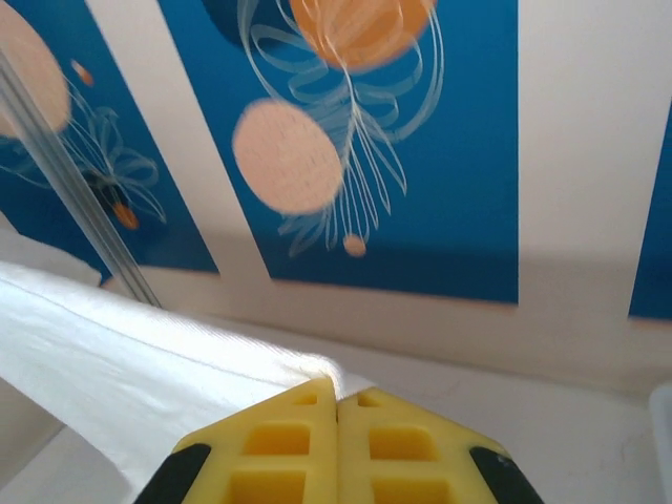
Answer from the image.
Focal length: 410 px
Camera-to-pixel x=116, y=100 range in meters? Number only.
0.644
Camera-to-pixel x=587, y=411 range in meters? Number only.
0.546
Camera-to-pixel x=17, y=97 range in meters? Number only.
0.715
Camera-to-pixel x=528, y=84 range in meters? Number only.
0.397
Camera-to-pixel x=24, y=46 range in meters? Number only.
0.655
